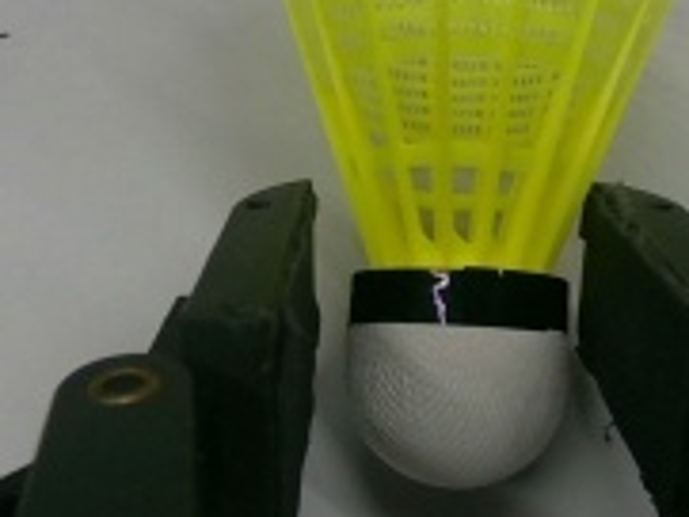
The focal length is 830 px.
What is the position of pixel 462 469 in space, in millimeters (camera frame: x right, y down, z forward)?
(11, 20, 80)

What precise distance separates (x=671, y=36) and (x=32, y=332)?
0.356 feet

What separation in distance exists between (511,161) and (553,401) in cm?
2.4

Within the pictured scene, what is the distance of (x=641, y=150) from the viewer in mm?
123

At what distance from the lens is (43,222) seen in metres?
0.126

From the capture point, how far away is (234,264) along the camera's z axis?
7.6 centimetres

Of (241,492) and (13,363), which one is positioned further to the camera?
(13,363)

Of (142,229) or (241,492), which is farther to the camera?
(142,229)

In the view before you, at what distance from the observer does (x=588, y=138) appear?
0.262 ft

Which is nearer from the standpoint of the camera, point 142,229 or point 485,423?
point 485,423

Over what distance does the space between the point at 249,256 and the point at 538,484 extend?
5.2cm

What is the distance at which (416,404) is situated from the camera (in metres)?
0.078

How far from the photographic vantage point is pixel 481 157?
3.22 inches

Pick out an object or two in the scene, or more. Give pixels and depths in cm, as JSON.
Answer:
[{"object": "shuttlecock", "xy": [470, 89], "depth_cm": 8.2}]

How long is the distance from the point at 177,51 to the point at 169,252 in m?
0.037

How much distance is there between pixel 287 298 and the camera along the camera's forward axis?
0.240ft

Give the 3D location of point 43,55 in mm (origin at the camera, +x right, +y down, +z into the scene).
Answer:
(-50, -34, 139)

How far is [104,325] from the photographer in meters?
0.119
